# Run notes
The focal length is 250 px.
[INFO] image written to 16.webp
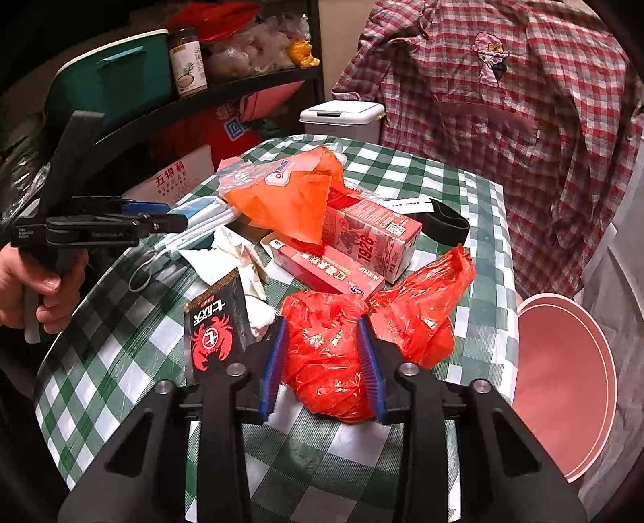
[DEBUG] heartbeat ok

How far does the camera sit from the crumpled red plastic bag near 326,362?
~11.4 cm
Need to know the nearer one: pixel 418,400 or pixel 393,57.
pixel 418,400
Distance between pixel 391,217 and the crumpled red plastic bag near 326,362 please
~13.8 cm
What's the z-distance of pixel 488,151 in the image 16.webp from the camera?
~48.6 cm
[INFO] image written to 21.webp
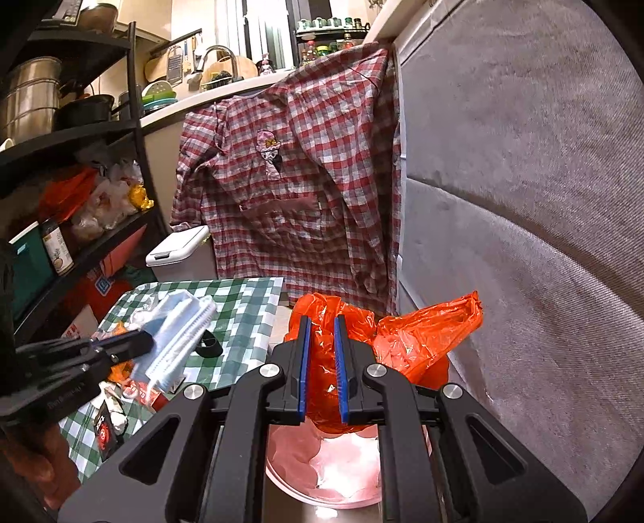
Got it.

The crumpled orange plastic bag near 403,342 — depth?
~12.3 cm
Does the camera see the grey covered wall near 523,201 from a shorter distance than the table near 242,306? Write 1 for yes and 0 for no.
1
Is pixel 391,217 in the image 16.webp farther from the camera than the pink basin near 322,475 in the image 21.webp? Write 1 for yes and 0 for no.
0
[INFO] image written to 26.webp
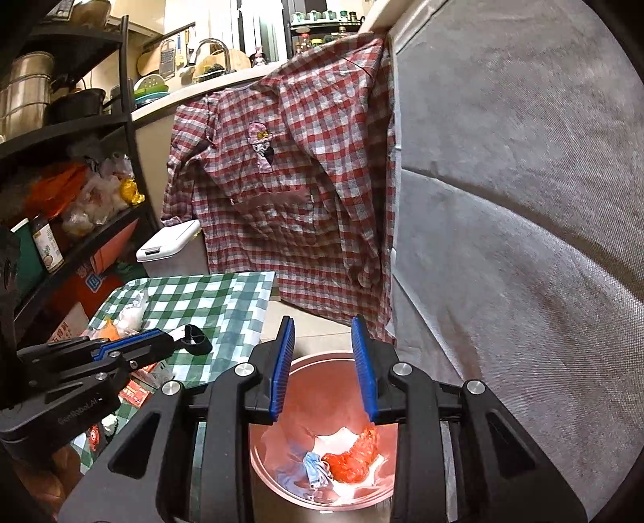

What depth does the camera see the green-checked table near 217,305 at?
~44.5 cm
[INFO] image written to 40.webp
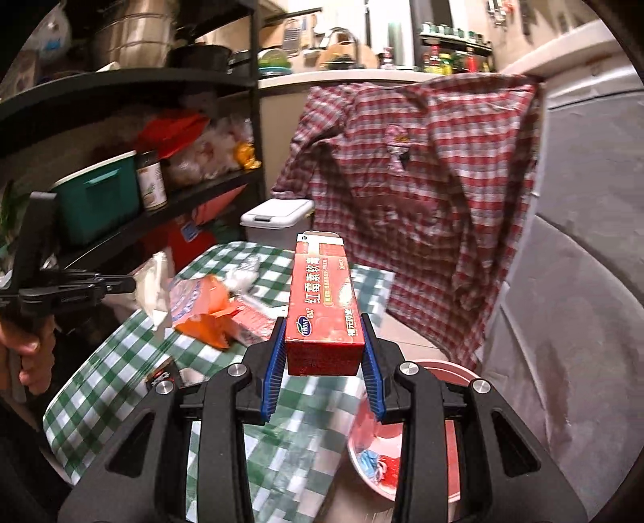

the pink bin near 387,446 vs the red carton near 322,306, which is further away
the pink bin
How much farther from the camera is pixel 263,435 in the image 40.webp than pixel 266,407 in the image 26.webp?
17.6 cm
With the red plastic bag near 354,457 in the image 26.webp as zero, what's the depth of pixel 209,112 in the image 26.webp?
~24.7 cm
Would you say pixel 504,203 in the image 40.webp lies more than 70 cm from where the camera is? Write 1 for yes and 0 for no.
0
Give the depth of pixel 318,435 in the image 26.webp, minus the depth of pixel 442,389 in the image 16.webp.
39.8 cm
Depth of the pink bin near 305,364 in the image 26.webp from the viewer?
~36.9 cm
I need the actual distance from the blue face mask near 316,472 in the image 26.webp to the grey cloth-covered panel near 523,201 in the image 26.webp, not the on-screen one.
~52.8 cm
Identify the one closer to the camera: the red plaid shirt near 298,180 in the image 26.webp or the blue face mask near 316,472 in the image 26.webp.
the blue face mask
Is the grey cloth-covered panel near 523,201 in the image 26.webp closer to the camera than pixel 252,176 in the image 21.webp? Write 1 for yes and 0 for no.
1
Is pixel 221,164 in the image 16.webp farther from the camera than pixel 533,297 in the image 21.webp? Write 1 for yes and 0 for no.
1
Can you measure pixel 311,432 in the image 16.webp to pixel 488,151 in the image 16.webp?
~69.5 cm
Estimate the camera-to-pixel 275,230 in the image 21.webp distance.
~77.3 cm
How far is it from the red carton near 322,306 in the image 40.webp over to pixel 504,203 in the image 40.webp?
~46.4 cm
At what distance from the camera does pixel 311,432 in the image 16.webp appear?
~13.5 cm
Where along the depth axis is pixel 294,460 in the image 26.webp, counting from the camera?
~35.2 cm
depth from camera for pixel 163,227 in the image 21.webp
~85.6 cm
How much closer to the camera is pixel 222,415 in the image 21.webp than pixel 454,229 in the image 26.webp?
16.6 cm
